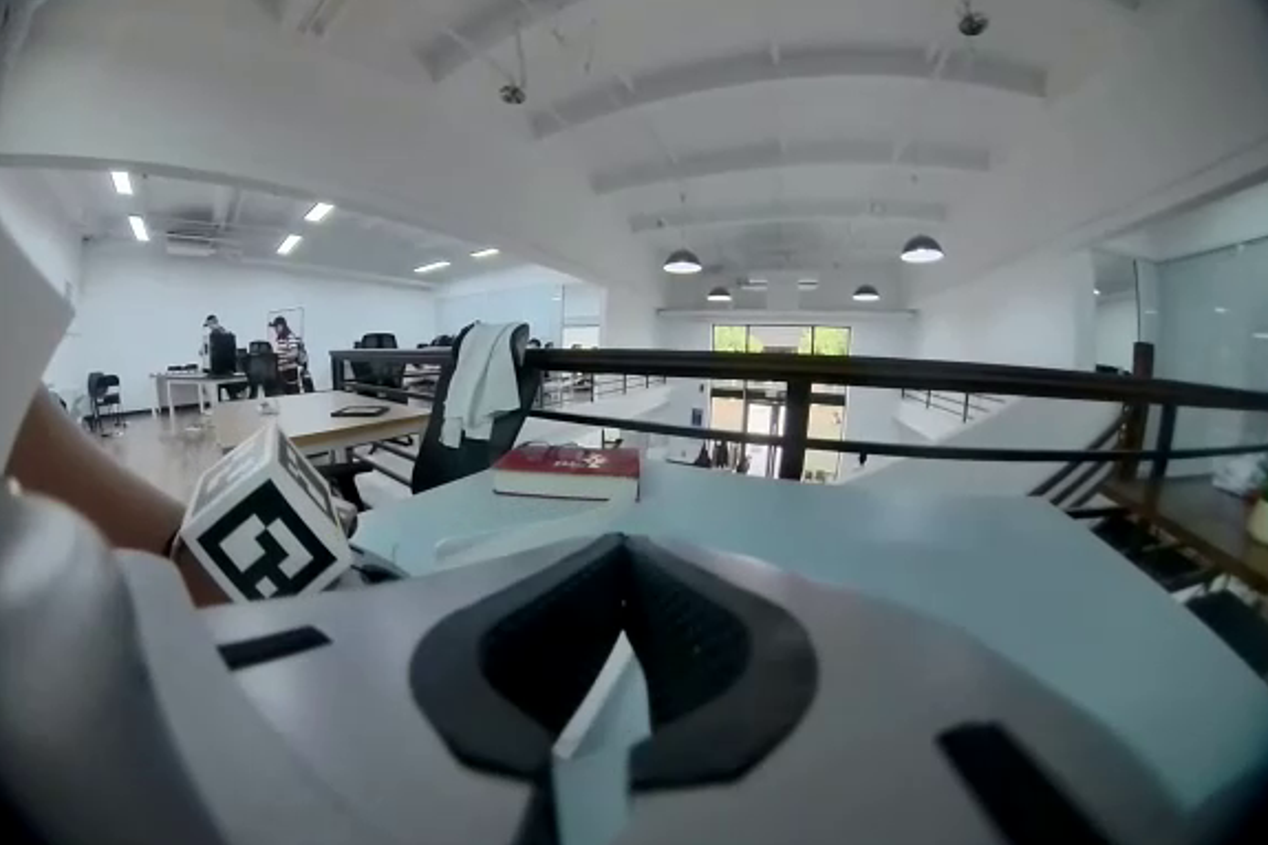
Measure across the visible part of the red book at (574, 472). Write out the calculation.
Physical span ≈ 27.0 cm
Endpoints: (492, 469), (638, 476)
Apparent span = √((638 − 492)² + (476 − 469)²) = 146 px
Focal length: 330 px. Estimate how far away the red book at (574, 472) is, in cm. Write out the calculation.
Distance = focal length × physical span ÷ apparent span = 330 × 27.0 ÷ 146 = 61.0 cm
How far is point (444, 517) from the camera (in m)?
0.474
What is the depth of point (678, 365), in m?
0.937
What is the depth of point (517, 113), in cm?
300.9
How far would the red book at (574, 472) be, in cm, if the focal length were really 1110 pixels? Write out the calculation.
Distance = focal length × physical span ÷ apparent span = 1110 × 27.0 ÷ 146 = 205.3 cm
